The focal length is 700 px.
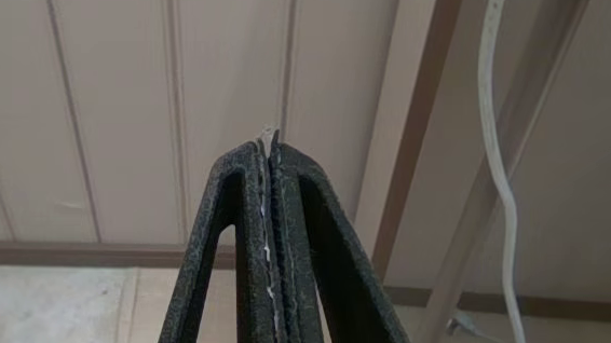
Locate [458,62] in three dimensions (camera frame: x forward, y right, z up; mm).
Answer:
(717, 146, 106)

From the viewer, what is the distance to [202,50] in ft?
2.437

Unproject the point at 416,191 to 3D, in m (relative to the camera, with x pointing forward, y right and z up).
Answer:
(0.858, 0.127, -0.025)

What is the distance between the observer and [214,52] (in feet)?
2.448

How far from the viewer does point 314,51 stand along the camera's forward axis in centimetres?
75.4

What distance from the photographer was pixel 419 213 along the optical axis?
889 mm

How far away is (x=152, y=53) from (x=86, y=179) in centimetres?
22.1

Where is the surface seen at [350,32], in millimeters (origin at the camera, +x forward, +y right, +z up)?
(741, 43, 142)

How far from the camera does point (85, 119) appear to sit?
798 millimetres

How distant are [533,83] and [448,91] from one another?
1.170 feet

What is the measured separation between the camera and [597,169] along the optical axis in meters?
0.822

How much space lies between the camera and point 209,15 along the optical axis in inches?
28.07

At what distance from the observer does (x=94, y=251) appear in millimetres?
965

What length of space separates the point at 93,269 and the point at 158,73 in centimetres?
35.3

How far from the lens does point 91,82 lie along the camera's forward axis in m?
0.760
